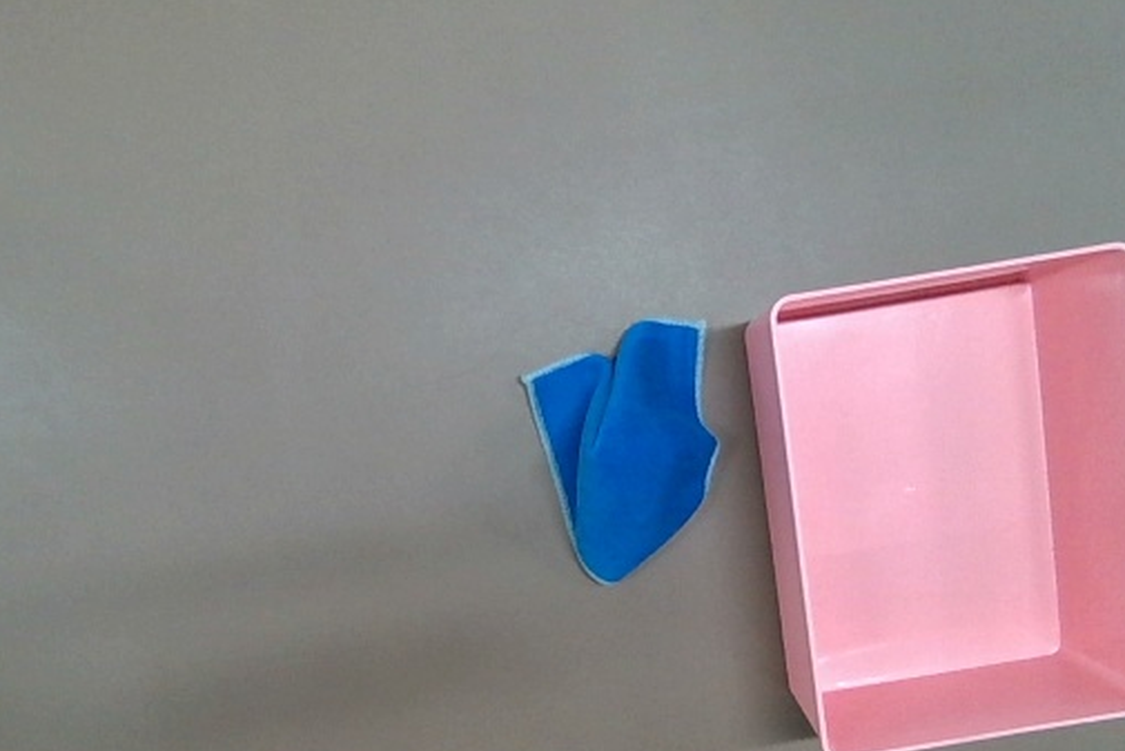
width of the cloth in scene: 12.1 cm
